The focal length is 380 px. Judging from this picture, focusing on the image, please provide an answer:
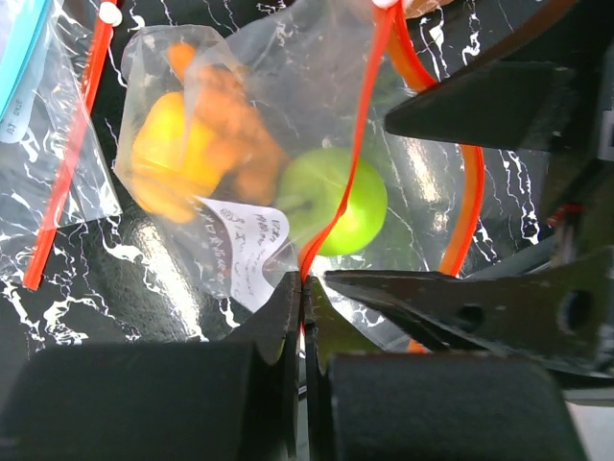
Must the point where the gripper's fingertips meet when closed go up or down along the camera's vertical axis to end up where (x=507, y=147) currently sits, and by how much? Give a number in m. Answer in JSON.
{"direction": "up", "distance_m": 0.060}

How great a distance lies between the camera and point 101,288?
0.338 m

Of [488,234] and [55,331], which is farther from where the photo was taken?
[488,234]

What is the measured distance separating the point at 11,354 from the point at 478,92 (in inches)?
16.24

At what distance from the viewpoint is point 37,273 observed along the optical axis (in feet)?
1.061

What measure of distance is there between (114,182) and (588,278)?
0.345 m

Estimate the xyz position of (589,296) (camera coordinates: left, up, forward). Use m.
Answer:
(-0.054, -0.012, 0.071)

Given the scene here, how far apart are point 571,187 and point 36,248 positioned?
38.1 centimetres

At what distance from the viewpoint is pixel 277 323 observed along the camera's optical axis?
0.095 meters

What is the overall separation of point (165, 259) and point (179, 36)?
0.194 m

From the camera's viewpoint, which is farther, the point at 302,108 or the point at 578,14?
the point at 302,108

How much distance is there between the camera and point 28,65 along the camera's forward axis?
291 millimetres

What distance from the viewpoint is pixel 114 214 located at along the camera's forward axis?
331mm

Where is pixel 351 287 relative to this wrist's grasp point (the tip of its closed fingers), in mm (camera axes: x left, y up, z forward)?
(-19, -2, 1)

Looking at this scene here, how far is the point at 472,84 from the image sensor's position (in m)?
0.154

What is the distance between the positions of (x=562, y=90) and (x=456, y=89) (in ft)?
0.128

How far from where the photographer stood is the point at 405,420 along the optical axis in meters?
0.032

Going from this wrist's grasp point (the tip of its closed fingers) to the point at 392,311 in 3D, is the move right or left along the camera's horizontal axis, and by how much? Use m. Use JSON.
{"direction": "right", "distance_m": 0.036}

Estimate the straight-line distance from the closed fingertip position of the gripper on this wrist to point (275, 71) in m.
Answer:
0.244

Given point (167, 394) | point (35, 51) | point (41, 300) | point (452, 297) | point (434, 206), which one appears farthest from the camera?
point (434, 206)

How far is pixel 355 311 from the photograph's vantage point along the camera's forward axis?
15.59 inches

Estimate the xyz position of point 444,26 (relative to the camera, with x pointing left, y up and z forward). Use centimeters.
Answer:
(-13.7, 20.9, 37.3)

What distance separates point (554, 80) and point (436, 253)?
0.283 metres

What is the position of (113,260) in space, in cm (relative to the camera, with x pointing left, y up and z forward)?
(17.6, -2.4, 33.7)

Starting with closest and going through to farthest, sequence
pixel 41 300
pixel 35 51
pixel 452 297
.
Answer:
pixel 452 297 < pixel 35 51 < pixel 41 300

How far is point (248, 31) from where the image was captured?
0.332 meters

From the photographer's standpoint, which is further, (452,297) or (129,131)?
(129,131)
